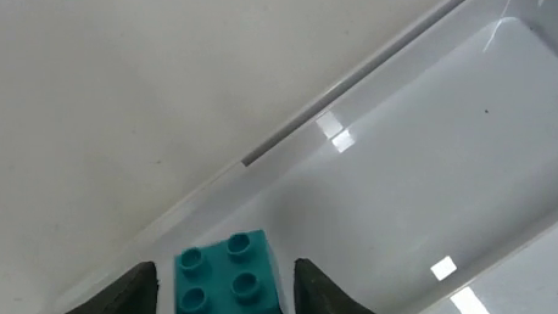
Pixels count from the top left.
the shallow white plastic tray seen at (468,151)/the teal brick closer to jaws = The teal brick.
